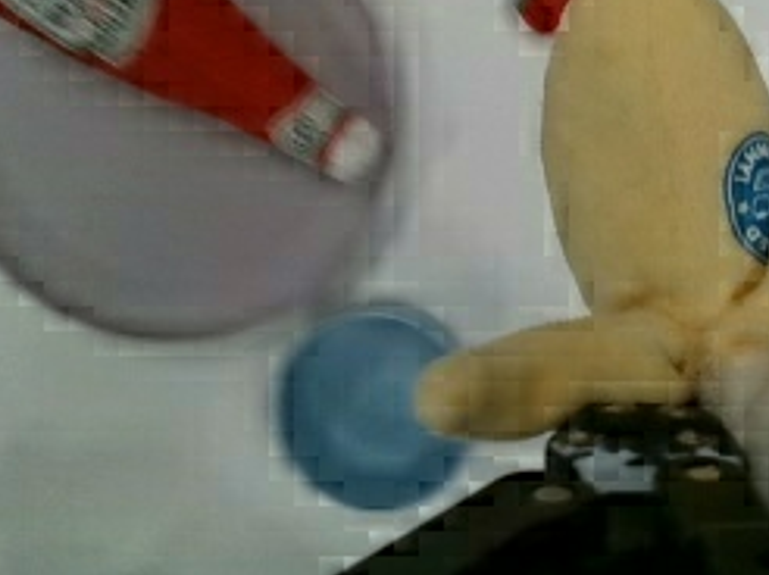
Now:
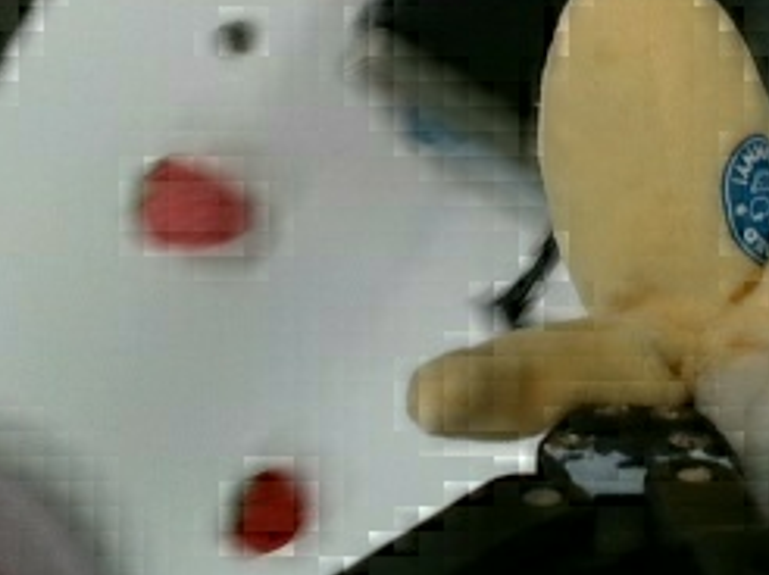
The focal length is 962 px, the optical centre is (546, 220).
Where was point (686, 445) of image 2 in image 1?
on the gripper
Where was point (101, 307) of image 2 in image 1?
out of view
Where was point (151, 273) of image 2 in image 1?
out of view
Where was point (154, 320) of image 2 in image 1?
out of view
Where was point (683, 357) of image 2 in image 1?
moved
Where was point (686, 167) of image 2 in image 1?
moved
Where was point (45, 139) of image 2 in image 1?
out of view
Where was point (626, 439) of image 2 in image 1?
on the gripper
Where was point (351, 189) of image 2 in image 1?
out of view
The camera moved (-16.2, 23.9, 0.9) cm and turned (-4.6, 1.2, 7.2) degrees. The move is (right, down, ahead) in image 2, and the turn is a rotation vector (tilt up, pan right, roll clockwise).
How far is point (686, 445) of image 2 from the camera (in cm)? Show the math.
In image 1: it moves with the camera, so can't triangulate
Depth by eye ≈ 12.5 cm
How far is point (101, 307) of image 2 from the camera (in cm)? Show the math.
In image 1: out of view, so can't triangulate
Depth by eye ≈ 51.4 cm
